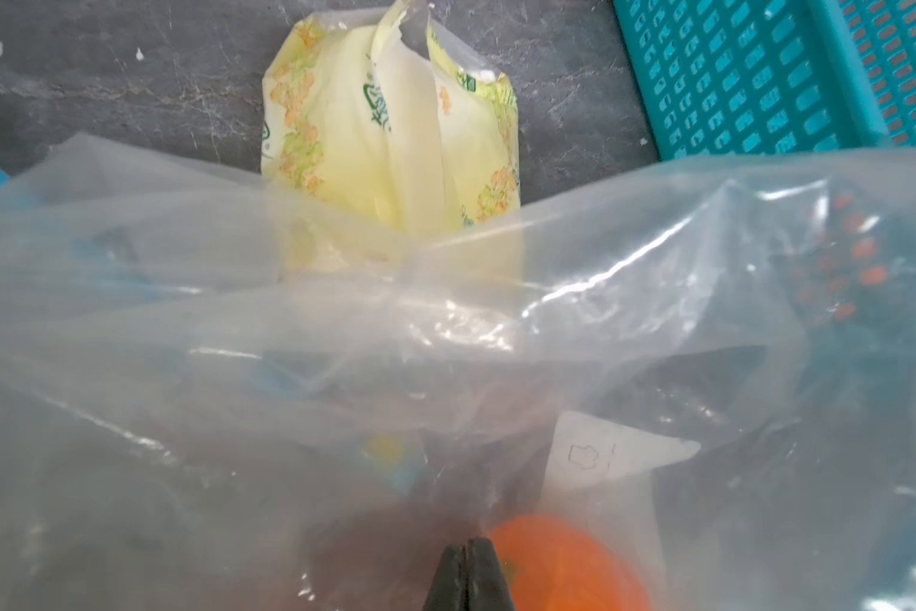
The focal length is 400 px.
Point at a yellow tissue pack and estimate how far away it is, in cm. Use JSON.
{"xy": [391, 127], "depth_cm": 14.0}
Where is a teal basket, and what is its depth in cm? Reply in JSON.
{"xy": [760, 76], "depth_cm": 18.0}
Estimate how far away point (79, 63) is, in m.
0.147
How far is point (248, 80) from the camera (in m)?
0.170
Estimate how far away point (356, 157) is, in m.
0.137
